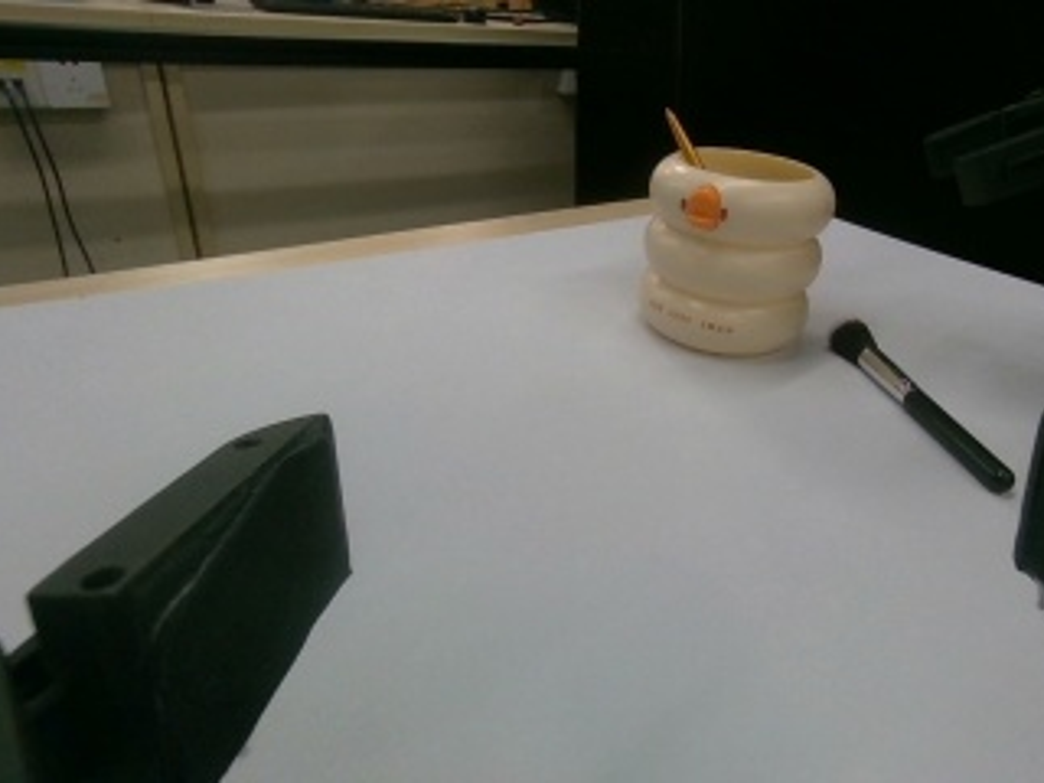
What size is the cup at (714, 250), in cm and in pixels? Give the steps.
Actual span ≈ 9.9 cm
Edges: (643, 242), (822, 262)
Span in pixels = sqrt((822 - 643)^2 + (262 - 242)^2) = 180 px
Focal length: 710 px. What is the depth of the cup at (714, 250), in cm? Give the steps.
Depth = focal length * actual span / span in pixels = 710 * 9.9 / 180 = 39.0 cm
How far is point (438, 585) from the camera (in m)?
0.23
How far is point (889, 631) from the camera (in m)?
0.24
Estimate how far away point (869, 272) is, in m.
0.55
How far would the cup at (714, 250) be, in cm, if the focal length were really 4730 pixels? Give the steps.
Depth = focal length * actual span / span in pixels = 4730 * 9.9 / 180 = 260.1 cm
